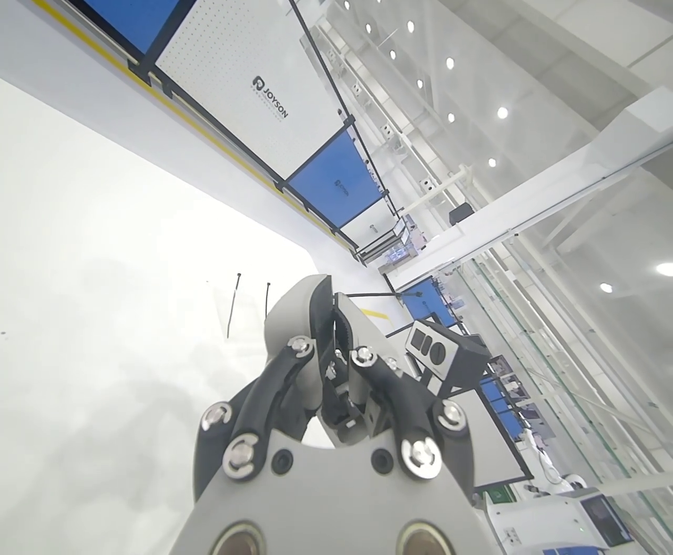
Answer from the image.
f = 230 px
> Estimate the true distance between pixel (566, 188) and pixel (145, 332). Give it in metres.
3.12
> How far off is pixel (256, 411) from pixel (584, 55) in metres?
3.72
> how much behind pixel (126, 516) is pixel (501, 288)
Give it in metres.
3.67
> Tell me which of pixel (145, 332) and pixel (413, 91) is more distant from the lens.
pixel (413, 91)
> Quick one: depth of pixel (584, 55) in metres?
2.11
